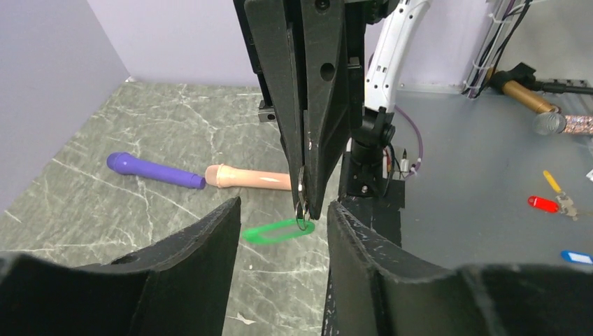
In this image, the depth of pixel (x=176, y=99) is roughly 0.849 metres.
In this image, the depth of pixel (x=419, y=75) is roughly 0.791 metres.
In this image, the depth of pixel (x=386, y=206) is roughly 0.570 metres.
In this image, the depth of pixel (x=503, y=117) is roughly 0.697 metres.
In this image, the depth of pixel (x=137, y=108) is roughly 0.838 metres.
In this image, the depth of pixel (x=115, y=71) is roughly 0.904 metres.
